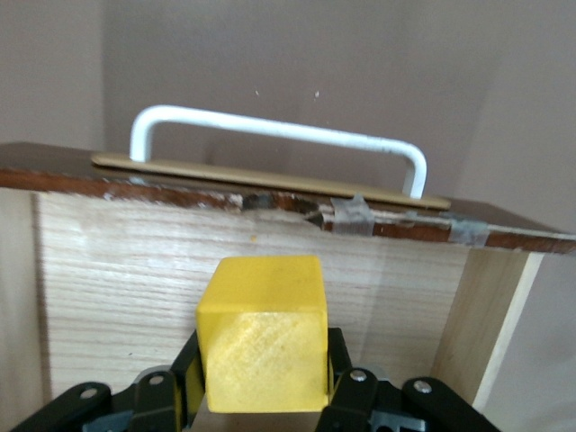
Carrying the handle to the yellow block located at <261, 312> means a horizontal move to the right in the frame.
Looking at the image, the yellow block located at <261, 312> is positioned relative to the handle in this vertical direction: down.
